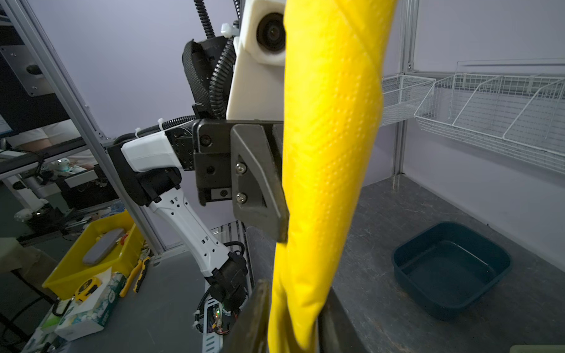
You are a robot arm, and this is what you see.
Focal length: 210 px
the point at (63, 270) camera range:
703 mm.
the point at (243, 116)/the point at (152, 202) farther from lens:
The point at (152, 202).
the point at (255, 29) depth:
121 mm.
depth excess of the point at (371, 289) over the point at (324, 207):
459 mm.
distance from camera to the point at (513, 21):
456 mm.
